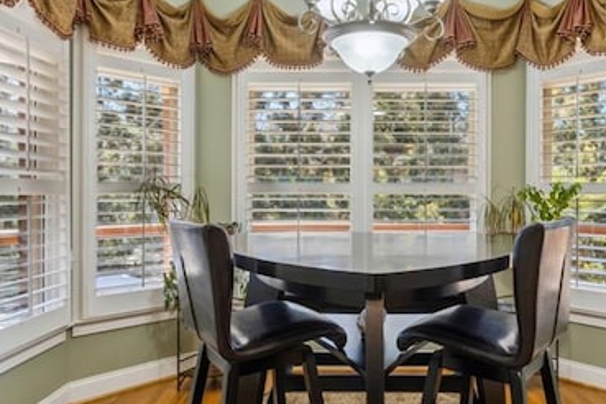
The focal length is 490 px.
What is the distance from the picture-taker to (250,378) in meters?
2.36

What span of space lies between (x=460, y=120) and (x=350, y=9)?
1515 millimetres

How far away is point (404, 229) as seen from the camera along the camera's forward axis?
3476 mm

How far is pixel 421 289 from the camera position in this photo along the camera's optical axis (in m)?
1.55

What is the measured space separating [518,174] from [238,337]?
2.53 meters

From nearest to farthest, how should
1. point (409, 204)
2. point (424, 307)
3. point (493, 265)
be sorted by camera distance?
point (493, 265)
point (424, 307)
point (409, 204)

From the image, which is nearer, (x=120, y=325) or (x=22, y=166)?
(x=22, y=166)

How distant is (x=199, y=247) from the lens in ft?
4.95

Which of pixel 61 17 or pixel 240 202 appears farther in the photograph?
pixel 240 202

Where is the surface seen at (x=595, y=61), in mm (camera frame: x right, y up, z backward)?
(1914, 921, -2947)

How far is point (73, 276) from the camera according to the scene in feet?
10.3

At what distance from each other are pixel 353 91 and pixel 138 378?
2.44 m

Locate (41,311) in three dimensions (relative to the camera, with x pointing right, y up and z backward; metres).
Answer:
(-1.40, -0.59, -2.87)

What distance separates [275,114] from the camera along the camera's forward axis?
3586mm

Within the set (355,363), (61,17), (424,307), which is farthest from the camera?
(61,17)

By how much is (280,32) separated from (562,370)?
304cm

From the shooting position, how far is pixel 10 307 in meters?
2.65

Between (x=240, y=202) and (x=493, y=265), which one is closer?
(x=493, y=265)

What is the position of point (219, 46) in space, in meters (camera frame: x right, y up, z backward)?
(-0.56, 1.08, -3.49)

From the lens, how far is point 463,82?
134 inches

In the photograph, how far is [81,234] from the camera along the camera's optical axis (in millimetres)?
3171

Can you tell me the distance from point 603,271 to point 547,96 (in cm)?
125

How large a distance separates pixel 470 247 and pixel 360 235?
24.2 inches
